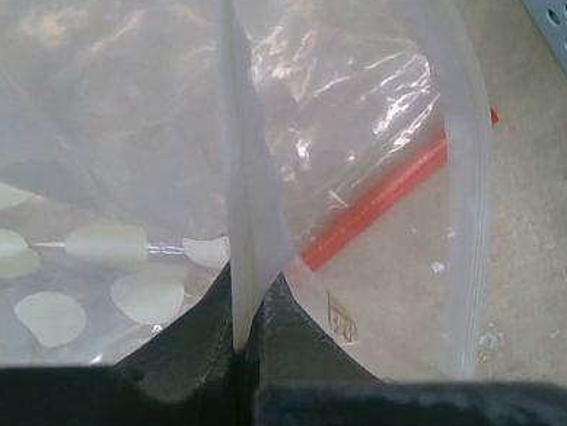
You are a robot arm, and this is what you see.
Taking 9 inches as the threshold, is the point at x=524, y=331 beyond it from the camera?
Yes.

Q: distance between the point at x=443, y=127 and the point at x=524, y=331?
About 4.2 inches apart.

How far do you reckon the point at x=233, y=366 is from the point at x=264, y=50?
About 7.7 inches.

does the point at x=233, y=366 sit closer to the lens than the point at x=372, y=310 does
Yes.

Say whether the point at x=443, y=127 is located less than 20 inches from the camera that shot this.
Yes.

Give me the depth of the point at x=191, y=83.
About 10.0 inches from the camera.

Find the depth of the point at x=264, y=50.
That's 9.9 inches.

